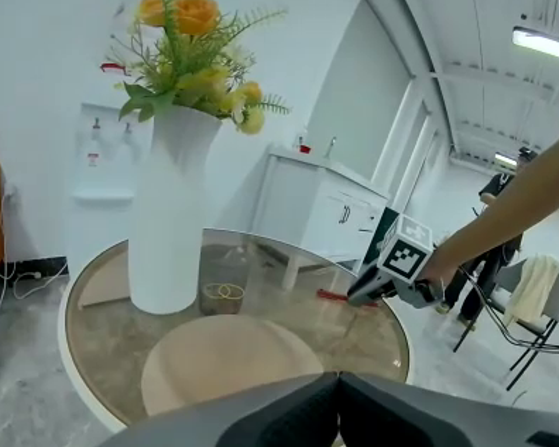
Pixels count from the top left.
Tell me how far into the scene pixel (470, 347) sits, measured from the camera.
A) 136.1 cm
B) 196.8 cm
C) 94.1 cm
C
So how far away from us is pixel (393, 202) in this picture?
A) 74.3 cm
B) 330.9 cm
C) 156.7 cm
B
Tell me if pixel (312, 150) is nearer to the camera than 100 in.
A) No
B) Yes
B
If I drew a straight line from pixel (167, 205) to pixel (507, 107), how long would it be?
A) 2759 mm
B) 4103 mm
B
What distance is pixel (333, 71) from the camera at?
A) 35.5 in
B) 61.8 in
B
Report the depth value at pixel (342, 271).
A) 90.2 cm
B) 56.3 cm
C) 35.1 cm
B
